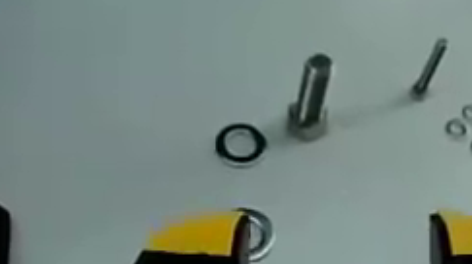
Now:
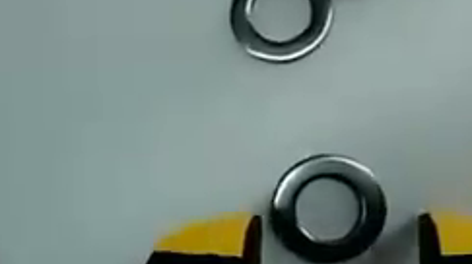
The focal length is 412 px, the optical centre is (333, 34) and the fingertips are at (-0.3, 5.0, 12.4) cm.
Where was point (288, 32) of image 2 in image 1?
[242, 153]
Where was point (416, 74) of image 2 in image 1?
[304, 186]
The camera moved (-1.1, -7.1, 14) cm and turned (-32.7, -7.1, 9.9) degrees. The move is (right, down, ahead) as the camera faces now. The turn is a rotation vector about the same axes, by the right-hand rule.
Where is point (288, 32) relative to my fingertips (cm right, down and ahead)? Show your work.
In image 1: (242, 153)
Lens distortion: too large to triangulate
Depth by eye ≈ 14.4 cm
Right of the camera = (x − centre x) × depth / focal length = (288 − 333) × 14.4 / 412 = -1.6 cm
Down from the camera = (y − centre y) × depth / focal length = (32 − 34) × 14.4 / 412 = -0.1 cm
Offset = (right, down, depth) − fingertips = (-1.6, -0.1, 14.4) − (-0.3, 5.0, 12.4) = (-1.3, -5.1, 2.0) cm
Between the fingers? no
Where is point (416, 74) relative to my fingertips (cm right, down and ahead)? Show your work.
In image 1: (304, 186)
Lens distortion: too large to triangulate
Depth by eye ≈ 14.0 cm
Right of the camera = (x − centre x) × depth / focal length = (416 − 333) × 14.0 / 412 = 2.8 cm
Down from the camera = (y − centre y) × depth / focal length = (74 − 34) × 14.0 / 412 = 1.4 cm
Offset = (right, down, depth) − fingertips = (2.8, 1.4, 14.0) − (-0.3, 5.0, 12.4) = (3.1, -3.6, 1.6) cm
Between the fingers? no
